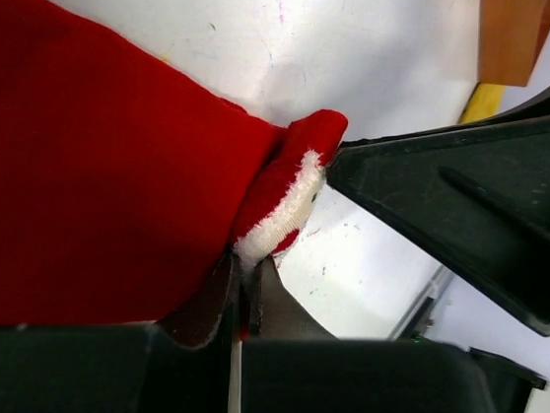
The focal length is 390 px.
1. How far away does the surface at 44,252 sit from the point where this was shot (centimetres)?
9.4
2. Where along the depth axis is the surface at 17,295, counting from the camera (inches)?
3.6
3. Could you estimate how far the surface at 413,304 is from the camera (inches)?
19.9
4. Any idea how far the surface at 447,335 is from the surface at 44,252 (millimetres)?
838
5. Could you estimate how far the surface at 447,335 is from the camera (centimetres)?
78.1
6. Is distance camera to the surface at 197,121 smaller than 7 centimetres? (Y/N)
N
